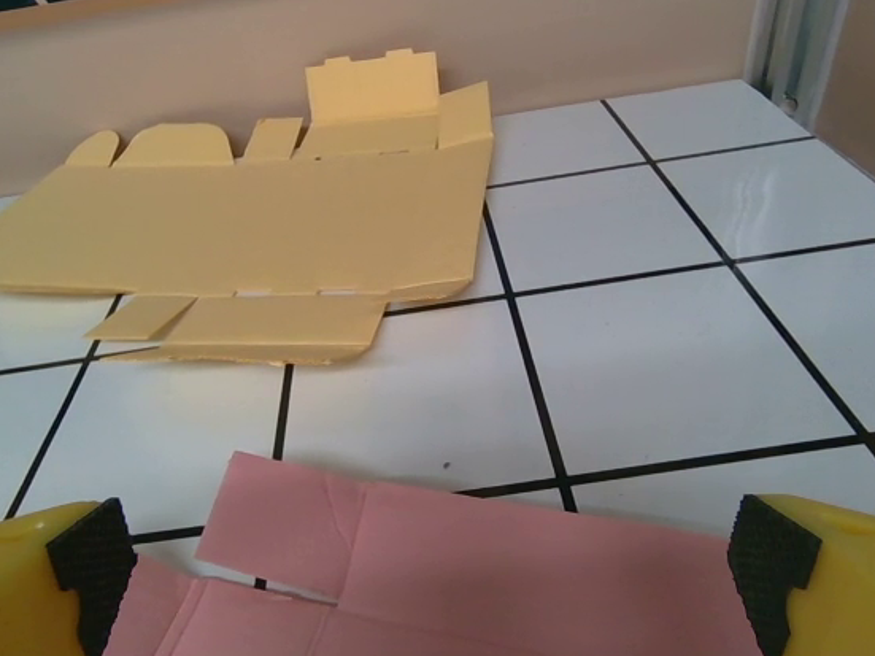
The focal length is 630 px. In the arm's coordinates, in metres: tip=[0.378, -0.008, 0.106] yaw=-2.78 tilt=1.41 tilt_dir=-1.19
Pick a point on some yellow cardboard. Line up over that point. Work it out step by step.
Yellow cardboard: pixel (364, 212)
Going straight down, the gripper lands: below the picture
Offset right in the picture ≈ -0.044 m
Offset up in the picture ≈ 0.263 m
Picture right, in the arm's axes = (cos(yaw), sin(yaw)) = (cos(-2.78), sin(-2.78)) = (-0.935, -0.354)
Picture up, in the arm's axes = (-sin(yaw), cos(yaw)) = (0.354, -0.935)
Move = offset right * picture right + offset up * picture up = -0.044 * (-0.935, -0.354) + 0.263 * (0.354, -0.935) = (0.134, -0.230) m
New position = tip + move = (0.378, -0.008) + (0.134, -0.230) = (0.512, -0.238) m
Length of the move = sqrt(0.134^2 + (-0.230)^2) = 0.266 m
Lined up before moving (within 0.02 m)? 0.266 >= 0.02, so no
